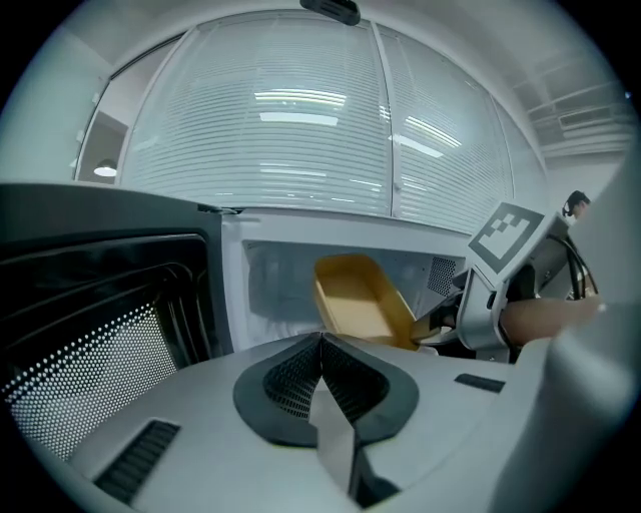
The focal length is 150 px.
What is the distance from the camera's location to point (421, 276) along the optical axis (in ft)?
0.829

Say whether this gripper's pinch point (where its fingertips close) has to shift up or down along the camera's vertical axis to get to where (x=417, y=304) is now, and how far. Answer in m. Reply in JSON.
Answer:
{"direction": "down", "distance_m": 0.037}

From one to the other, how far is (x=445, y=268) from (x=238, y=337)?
299 millimetres

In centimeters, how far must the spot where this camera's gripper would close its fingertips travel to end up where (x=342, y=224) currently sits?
8.8

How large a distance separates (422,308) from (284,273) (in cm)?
33.4

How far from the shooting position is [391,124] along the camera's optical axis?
406 millimetres

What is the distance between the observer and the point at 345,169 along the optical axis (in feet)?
1.422

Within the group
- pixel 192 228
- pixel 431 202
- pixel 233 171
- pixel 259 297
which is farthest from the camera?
pixel 431 202

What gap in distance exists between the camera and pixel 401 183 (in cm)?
43.7

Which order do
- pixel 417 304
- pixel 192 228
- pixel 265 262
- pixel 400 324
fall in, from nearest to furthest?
pixel 192 228, pixel 400 324, pixel 417 304, pixel 265 262

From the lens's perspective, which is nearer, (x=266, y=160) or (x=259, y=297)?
(x=259, y=297)

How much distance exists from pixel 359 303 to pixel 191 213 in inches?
8.79

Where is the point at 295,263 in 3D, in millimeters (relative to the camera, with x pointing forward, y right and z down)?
(408, -65, 16)

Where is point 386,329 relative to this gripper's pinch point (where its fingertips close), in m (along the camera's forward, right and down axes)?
(0.084, 0.087, 0.050)

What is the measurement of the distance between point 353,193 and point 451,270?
0.354m

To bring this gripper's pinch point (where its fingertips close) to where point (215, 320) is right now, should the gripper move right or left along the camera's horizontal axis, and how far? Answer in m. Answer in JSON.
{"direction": "left", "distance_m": 0.099}

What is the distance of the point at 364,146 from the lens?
0.425 metres

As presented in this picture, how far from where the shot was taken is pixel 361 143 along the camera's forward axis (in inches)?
16.65

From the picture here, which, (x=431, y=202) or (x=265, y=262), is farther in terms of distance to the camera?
(x=431, y=202)

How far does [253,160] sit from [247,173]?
0.152ft

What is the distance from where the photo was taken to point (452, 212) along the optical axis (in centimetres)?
48.0

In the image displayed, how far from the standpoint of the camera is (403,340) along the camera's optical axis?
0.178 m

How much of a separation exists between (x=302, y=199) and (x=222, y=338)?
0.408 meters

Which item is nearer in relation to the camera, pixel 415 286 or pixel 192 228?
pixel 192 228

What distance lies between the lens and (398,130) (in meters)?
0.410

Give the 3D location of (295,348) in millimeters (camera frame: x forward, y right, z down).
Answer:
(84, -15, 56)

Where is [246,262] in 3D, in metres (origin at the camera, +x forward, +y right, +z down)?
(0.148, -0.076, 0.005)
